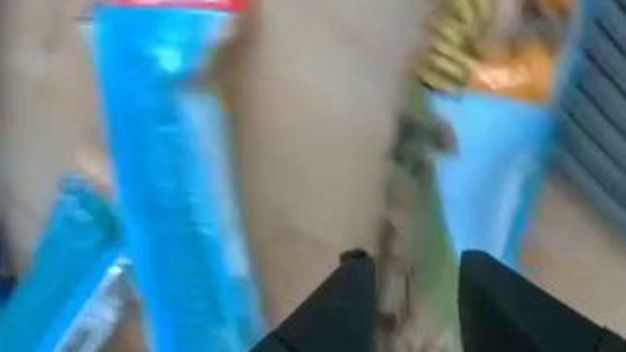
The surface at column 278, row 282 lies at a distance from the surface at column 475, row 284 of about 8.4 centimeters.
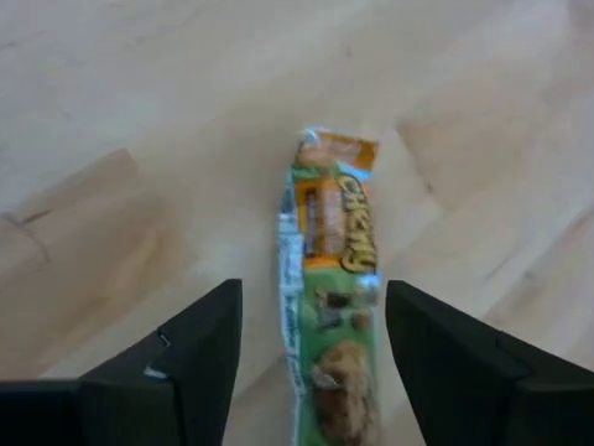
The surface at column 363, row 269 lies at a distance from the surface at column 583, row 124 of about 16.5 centimeters.
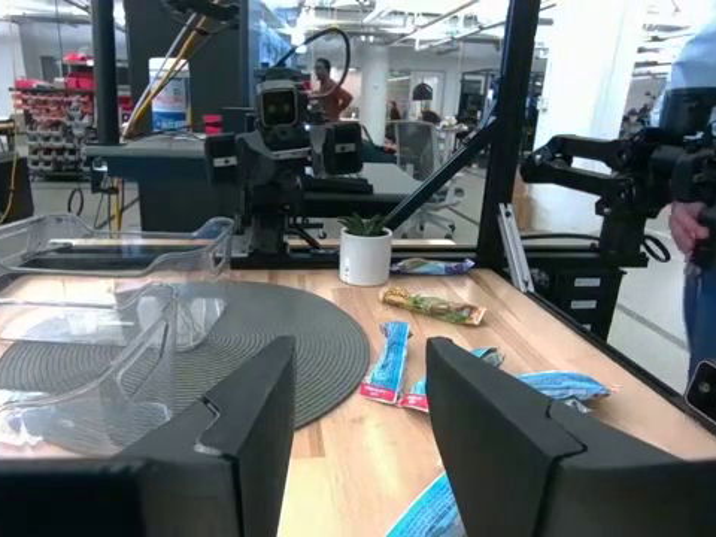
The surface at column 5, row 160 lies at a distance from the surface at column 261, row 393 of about 353.0 centimeters.
